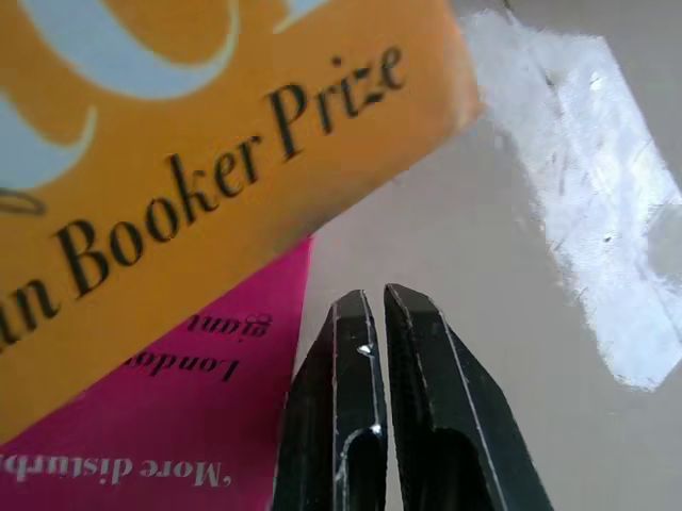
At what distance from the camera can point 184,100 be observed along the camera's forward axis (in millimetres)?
69

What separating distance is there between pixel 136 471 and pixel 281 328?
0.04 metres

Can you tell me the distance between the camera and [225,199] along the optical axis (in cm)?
7.4

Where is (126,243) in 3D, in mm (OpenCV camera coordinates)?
(-35, -2, 69)

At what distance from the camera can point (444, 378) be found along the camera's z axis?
65mm

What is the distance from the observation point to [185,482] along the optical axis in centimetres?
8.6

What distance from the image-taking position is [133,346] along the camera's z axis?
0.252 feet

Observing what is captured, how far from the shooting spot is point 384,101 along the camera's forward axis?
0.247ft

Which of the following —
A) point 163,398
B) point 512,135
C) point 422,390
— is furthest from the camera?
point 512,135

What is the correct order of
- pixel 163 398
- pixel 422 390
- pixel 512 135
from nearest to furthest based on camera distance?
pixel 422 390 < pixel 163 398 < pixel 512 135

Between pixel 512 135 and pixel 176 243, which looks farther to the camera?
pixel 512 135

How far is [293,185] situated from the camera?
0.08m

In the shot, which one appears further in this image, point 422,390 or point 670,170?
point 670,170

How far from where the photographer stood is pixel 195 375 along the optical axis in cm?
8.7

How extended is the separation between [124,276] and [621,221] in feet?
0.52

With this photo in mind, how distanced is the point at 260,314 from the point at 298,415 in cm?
3.1

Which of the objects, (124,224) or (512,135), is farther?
(512,135)

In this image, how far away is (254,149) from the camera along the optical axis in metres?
0.07

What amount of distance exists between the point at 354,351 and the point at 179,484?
4.9cm

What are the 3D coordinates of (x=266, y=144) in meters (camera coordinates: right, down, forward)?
(-0.012, -0.019, 0.072)

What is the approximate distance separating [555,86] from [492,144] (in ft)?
0.12

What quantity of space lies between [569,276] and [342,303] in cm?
9.9

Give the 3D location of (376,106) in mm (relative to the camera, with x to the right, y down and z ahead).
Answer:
(7, -27, 75)
